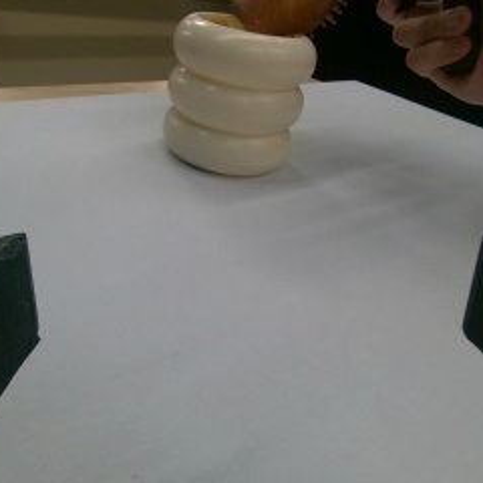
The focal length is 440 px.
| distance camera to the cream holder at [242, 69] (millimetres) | 285 |
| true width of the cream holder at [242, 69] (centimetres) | 9.8 |
